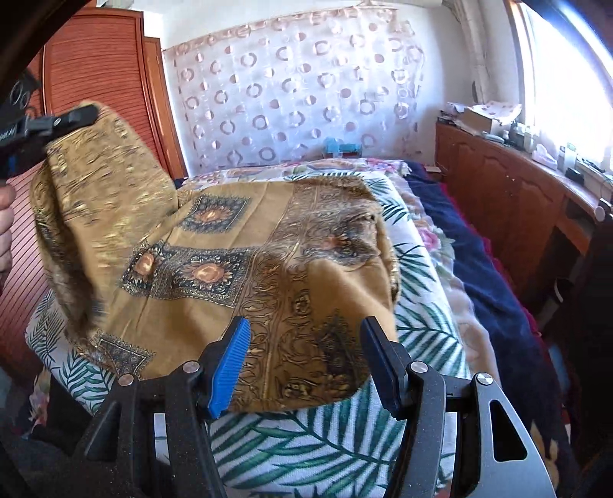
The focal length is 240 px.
Looking at the spot at (414, 267) and the spot at (353, 161), the camera sits closer to the spot at (414, 267).
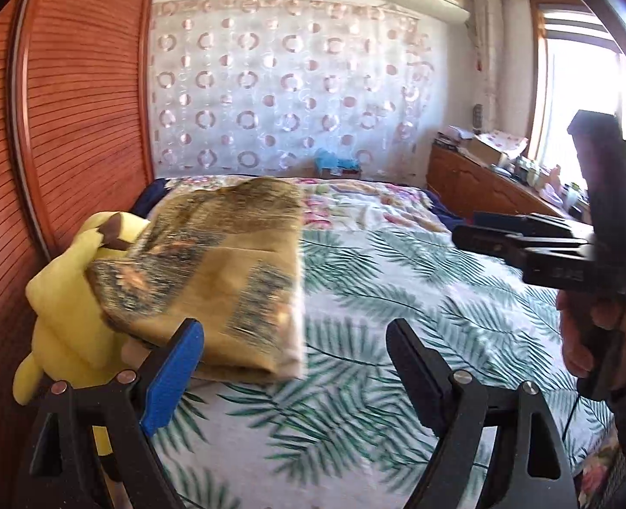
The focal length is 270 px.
Looking at the spot at (407, 372) and the spot at (494, 357), the camera sits closer to the spot at (407, 372).
